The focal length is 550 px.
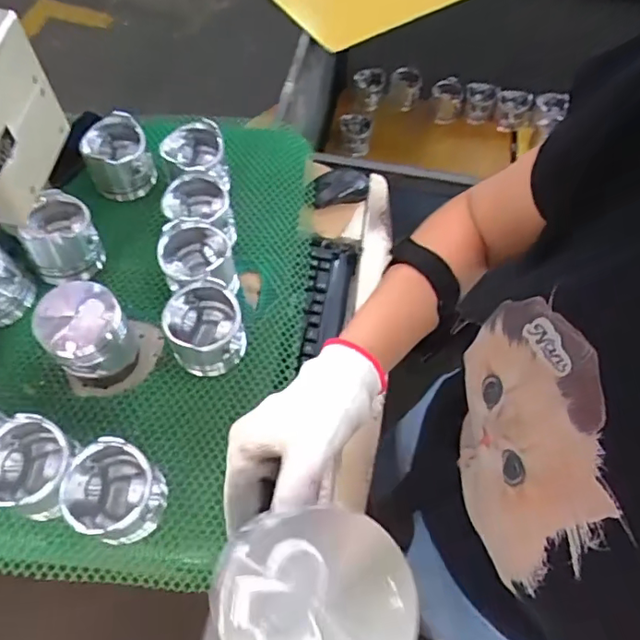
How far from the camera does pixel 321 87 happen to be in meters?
1.249

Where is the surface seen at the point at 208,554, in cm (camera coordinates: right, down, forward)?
(-12.0, 25.3, 59.4)

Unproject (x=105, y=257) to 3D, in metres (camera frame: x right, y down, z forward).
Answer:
(-0.304, -0.088, 0.780)

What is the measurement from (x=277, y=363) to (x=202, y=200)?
261mm

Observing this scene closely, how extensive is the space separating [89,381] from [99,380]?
14 mm

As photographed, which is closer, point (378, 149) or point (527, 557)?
point (527, 557)

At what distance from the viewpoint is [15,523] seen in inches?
23.56

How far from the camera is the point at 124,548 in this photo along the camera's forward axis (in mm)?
596

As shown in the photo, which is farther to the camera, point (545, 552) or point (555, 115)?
point (555, 115)

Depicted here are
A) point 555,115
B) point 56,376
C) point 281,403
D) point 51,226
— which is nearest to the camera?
point 281,403

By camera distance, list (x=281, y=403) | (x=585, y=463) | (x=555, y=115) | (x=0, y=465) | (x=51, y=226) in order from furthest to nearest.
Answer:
(x=555, y=115)
(x=51, y=226)
(x=0, y=465)
(x=281, y=403)
(x=585, y=463)

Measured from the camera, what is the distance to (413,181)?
3.175ft

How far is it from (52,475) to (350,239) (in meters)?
0.541

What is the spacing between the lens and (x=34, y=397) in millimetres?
664

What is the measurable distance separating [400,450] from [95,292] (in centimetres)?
41.8

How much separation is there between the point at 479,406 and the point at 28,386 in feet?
1.848

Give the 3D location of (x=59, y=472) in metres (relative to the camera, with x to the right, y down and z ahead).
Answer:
(-0.262, 0.153, 0.554)

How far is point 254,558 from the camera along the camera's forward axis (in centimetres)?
24.9

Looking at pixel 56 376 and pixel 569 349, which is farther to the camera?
pixel 56 376

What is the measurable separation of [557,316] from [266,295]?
0.502 m

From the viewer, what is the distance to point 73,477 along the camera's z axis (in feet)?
1.812

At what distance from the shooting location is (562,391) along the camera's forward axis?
11.53 inches

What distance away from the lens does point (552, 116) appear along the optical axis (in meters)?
1.461
